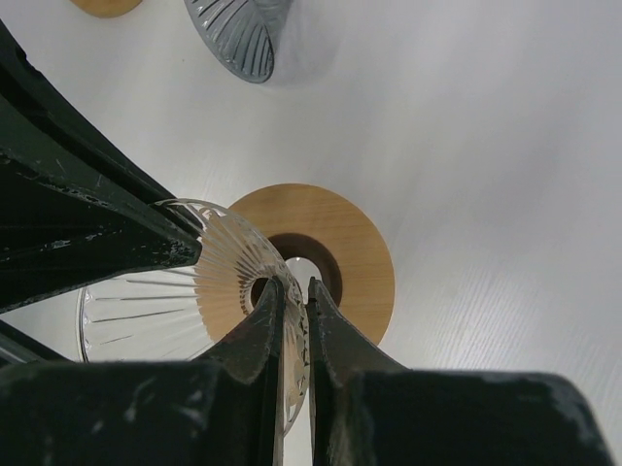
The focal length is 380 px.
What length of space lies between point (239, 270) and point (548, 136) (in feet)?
0.95

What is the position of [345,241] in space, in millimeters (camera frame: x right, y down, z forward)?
(20, 3, 217)

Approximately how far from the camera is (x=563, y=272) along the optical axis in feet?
1.04

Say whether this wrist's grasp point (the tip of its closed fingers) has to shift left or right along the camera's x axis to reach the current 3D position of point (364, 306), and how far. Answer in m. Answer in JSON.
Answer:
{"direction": "right", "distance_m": 0.034}

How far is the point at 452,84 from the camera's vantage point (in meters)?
0.34

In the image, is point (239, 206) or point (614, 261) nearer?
point (239, 206)

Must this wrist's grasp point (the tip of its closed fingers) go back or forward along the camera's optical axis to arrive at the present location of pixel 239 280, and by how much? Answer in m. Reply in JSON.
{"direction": "forward", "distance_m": 0.042}

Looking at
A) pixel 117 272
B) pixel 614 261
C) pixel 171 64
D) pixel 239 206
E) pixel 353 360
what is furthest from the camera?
pixel 171 64

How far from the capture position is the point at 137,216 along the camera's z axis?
12.5cm

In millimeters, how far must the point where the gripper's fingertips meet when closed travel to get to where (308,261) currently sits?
81

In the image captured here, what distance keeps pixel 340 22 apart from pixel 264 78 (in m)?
0.09

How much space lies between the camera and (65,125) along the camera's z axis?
10.8 cm

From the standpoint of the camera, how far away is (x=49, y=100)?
10.6 centimetres

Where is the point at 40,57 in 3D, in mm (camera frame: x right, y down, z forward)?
(-311, -205, 432)

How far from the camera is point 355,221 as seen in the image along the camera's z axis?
0.22 metres

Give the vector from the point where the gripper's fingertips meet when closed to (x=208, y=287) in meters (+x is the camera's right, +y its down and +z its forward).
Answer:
(-0.048, 0.006, 0.044)

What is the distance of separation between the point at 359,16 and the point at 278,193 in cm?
23.1

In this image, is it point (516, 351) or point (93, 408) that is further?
point (516, 351)

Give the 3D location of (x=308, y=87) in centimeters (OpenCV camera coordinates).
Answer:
(-0.2, -14.3, 36.6)

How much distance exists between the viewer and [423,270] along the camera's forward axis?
0.34m

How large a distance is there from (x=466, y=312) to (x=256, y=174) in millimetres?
235

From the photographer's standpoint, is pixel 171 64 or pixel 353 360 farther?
pixel 171 64

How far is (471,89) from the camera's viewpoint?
1.094 ft

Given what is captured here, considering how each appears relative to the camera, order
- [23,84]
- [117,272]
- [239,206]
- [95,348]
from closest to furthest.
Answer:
[23,84], [117,272], [95,348], [239,206]

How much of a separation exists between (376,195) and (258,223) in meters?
0.16

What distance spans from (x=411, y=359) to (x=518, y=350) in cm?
9.1

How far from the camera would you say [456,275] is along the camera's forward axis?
337mm
